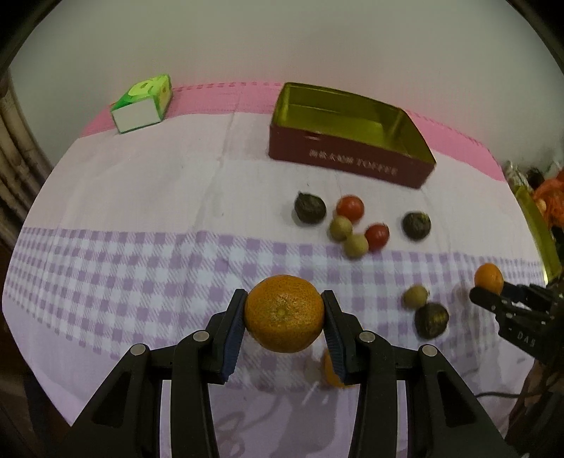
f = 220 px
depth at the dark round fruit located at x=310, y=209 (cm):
20
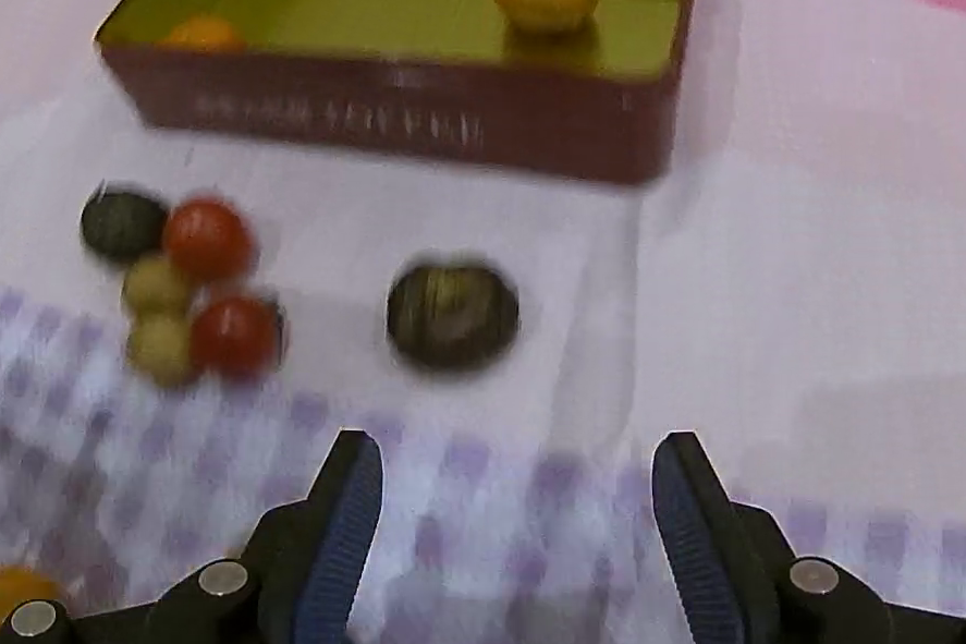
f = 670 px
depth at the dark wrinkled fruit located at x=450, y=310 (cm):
19
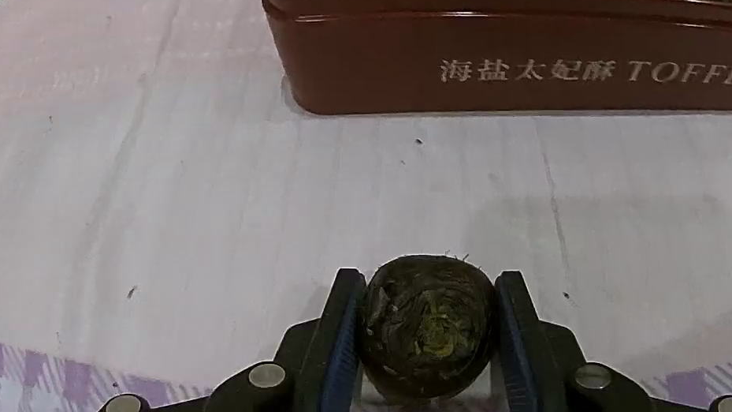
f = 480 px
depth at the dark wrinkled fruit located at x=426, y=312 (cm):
10
